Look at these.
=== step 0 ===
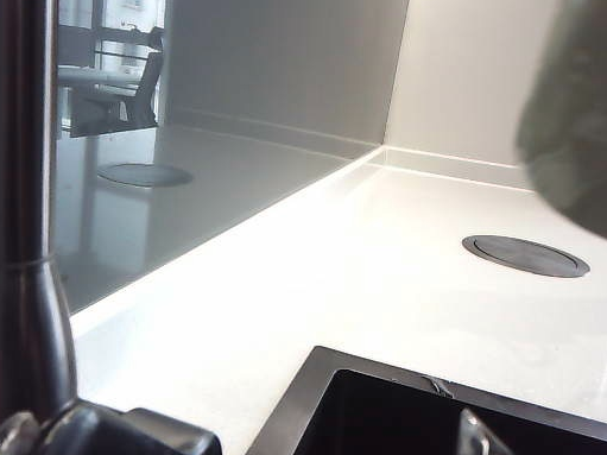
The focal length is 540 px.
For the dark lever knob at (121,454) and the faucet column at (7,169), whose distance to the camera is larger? The faucet column.
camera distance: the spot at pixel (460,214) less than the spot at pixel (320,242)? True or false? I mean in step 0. False.
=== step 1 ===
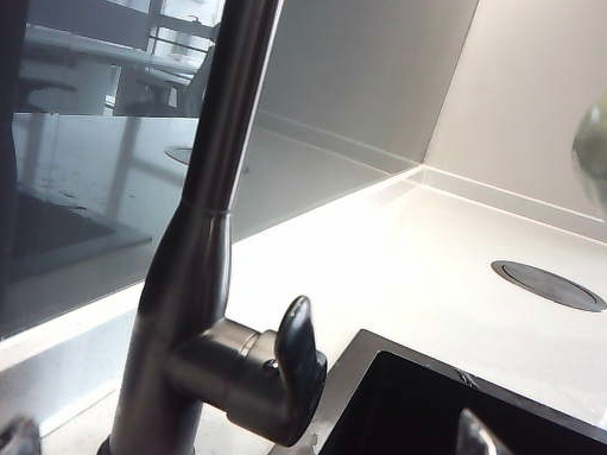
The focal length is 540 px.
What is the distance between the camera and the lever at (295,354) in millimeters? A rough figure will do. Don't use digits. One hundred seventy-nine millimetres.
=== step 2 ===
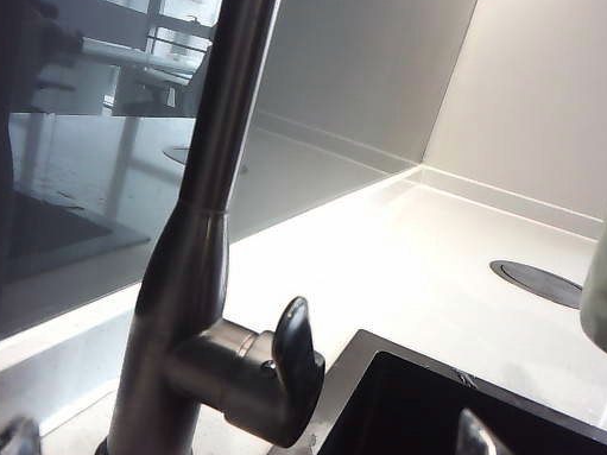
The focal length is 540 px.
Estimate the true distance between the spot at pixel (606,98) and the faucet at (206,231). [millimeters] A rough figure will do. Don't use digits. One thousand two hundred fifty millimetres.
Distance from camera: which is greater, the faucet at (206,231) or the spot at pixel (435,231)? The spot at pixel (435,231).
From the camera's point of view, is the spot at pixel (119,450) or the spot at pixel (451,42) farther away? The spot at pixel (451,42).
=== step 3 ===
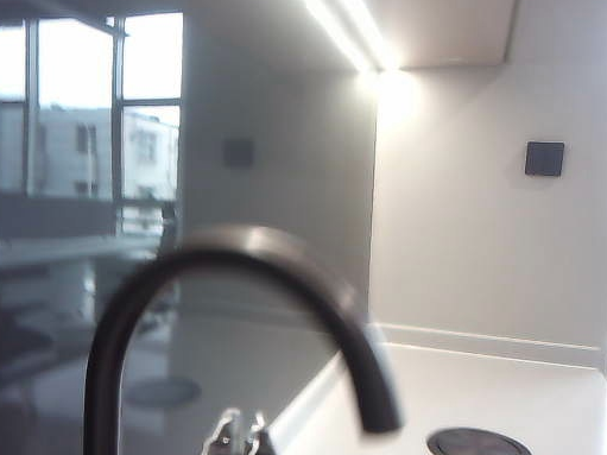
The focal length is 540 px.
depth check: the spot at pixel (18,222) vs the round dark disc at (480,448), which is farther The round dark disc at (480,448).
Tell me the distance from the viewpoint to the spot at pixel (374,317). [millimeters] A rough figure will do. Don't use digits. One thousand five hundred six millimetres.
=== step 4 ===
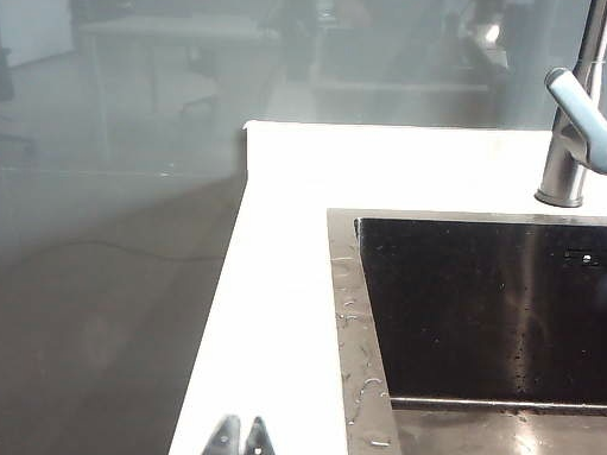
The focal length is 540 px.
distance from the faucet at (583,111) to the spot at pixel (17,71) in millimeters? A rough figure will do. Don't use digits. Five hundred seventy-five millimetres.
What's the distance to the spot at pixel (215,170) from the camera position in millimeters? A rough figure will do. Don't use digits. Six hundred forty-one millimetres.
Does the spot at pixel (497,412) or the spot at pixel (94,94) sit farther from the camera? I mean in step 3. The spot at pixel (497,412).
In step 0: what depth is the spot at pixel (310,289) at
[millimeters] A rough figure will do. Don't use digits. Five hundred fifty millimetres.
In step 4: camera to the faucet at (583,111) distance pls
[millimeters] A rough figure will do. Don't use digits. Four hundred sixty-three millimetres.
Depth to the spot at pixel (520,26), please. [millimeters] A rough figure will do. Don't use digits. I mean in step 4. Five hundred seventy-nine millimetres.
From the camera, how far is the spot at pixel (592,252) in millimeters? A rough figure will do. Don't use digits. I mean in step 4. Five hundred ten millimetres.
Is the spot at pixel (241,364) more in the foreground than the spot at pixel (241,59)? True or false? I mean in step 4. True.
